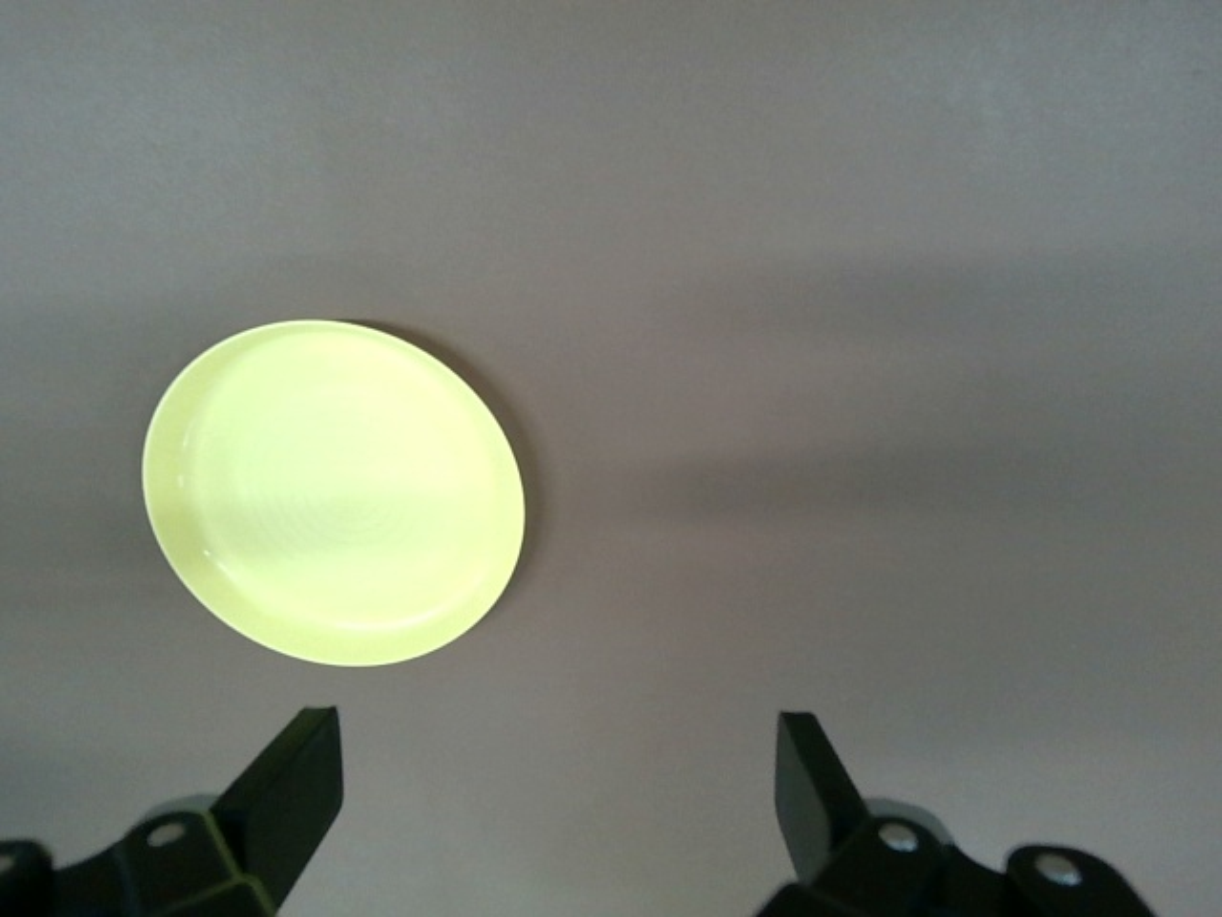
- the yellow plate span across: 185 millimeters.
